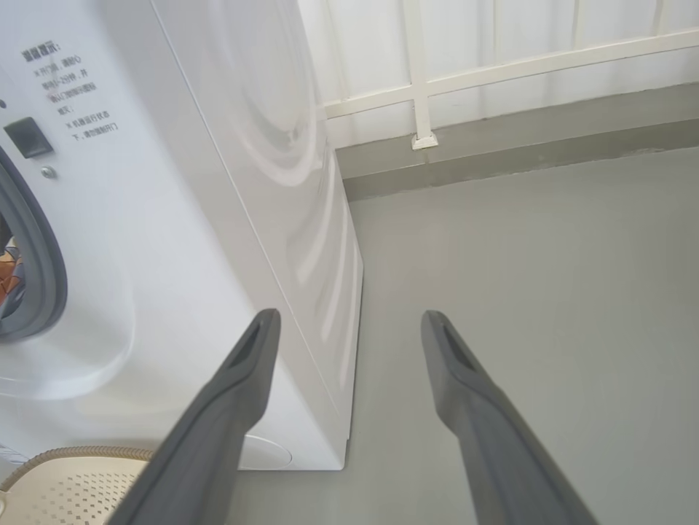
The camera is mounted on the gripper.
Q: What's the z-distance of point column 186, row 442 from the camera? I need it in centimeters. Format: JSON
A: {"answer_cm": 6.1}
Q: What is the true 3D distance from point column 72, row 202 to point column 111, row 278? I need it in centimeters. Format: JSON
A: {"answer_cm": 6.8}
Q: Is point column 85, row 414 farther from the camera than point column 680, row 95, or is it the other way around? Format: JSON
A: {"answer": "point column 680, row 95"}
